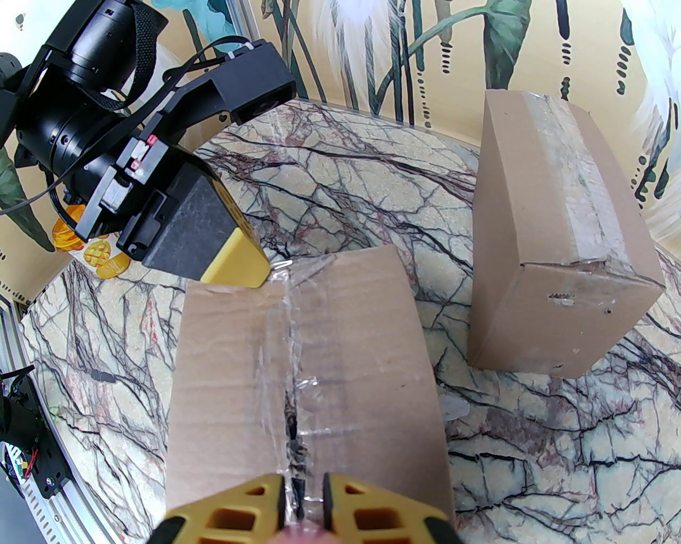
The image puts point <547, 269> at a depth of 17.1cm.
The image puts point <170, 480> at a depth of 14.1cm.
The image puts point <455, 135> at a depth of 52.8cm.
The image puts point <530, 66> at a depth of 34.0cm.
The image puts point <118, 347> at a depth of 40.1cm.
